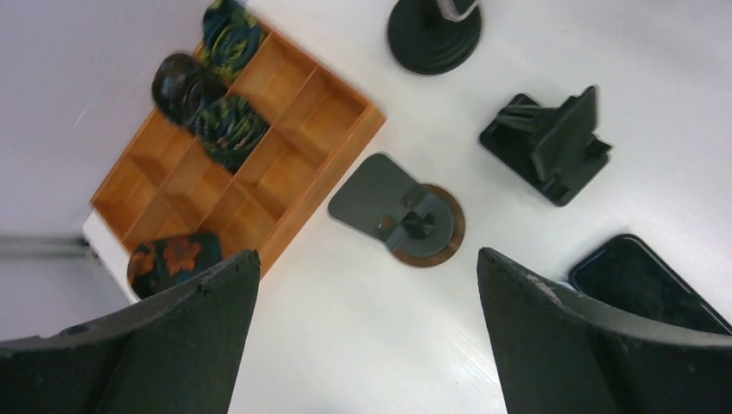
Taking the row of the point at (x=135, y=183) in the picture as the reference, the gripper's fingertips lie below it.
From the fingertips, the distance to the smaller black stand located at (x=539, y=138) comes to 0.208 meters.
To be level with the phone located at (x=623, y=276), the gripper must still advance 0.087 meters.
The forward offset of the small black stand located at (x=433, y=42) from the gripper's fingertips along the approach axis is 0.333 meters.
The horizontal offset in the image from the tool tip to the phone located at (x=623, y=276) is 0.237 meters to the right.
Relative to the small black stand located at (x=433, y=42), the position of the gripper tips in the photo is lower.
